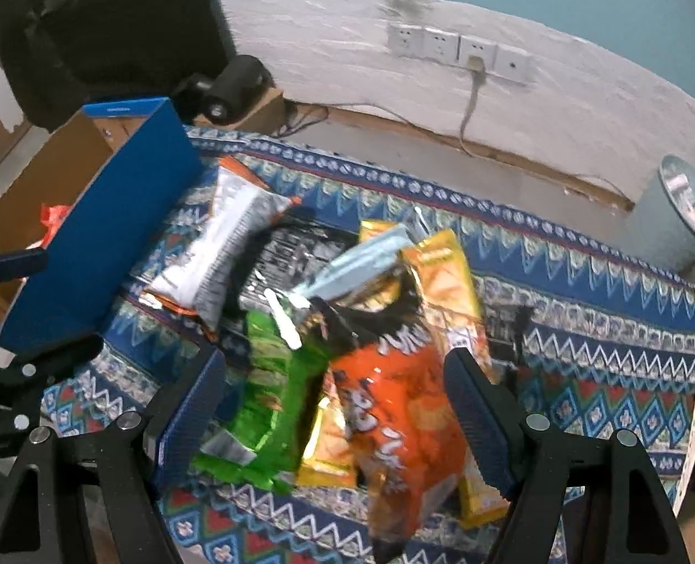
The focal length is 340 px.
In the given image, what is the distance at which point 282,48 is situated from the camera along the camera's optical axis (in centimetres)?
78.9

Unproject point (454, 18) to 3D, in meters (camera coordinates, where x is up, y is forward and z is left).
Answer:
(0.563, 0.546, -0.238)

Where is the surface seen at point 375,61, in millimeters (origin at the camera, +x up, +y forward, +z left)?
(557, 733, -75)

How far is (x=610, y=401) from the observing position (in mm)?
229

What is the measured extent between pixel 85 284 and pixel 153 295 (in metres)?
0.087

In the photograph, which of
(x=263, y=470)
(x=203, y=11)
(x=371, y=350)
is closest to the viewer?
(x=371, y=350)

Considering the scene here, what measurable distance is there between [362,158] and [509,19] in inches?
21.03

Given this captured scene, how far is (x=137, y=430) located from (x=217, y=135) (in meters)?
0.419

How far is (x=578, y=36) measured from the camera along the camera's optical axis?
43.6cm

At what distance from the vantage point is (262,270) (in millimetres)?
282

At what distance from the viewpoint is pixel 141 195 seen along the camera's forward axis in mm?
307

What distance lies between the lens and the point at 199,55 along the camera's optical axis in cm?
73.9

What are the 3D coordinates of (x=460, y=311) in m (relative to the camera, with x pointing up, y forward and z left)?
(-0.020, 0.221, -0.076)

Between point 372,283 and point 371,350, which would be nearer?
point 371,350

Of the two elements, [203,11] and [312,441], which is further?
[203,11]

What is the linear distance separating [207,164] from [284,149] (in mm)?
109

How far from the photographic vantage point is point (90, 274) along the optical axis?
0.882 ft

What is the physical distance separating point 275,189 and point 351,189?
8.1 cm

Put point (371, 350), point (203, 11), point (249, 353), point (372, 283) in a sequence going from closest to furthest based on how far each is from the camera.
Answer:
point (371, 350)
point (372, 283)
point (249, 353)
point (203, 11)

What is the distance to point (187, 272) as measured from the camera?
252mm

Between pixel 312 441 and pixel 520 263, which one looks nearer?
pixel 312 441

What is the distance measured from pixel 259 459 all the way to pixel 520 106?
0.852 meters

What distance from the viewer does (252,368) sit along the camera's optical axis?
225 millimetres
